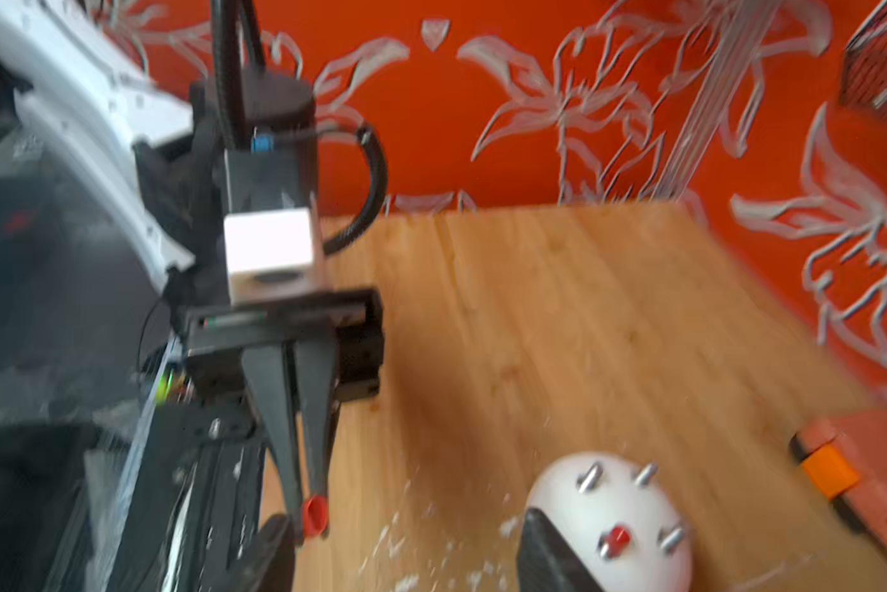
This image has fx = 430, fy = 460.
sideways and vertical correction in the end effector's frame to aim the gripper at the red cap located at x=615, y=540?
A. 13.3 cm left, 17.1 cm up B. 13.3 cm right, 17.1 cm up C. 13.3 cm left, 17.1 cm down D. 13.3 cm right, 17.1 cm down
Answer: D
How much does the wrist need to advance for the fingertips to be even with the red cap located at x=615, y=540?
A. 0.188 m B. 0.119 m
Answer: B
